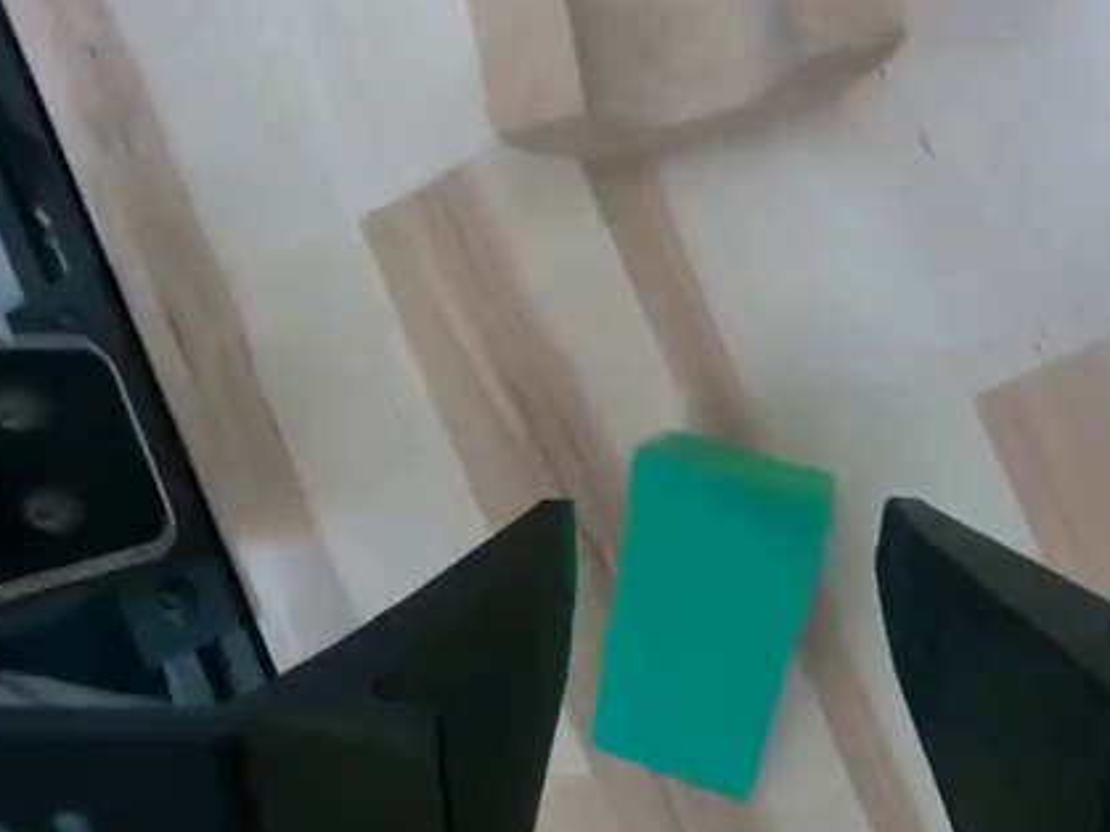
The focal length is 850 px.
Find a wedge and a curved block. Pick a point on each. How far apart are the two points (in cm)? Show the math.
Wedge: pixel (708, 605), depth ~ 12.6 cm
Curved block: pixel (679, 17), depth ~ 11.9 cm
Difference in the image plane ~ 8.4 cm
Depth difference = 12.6 - 11.9 = 0.7 cm
Distance = sqrt(difference in the image plane**2 + depth difference**2) = sqrt(8.4**2 + 0.7**2) = 8.4 cm
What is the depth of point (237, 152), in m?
0.159
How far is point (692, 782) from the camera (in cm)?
14.1
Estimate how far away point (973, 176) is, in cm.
13.2
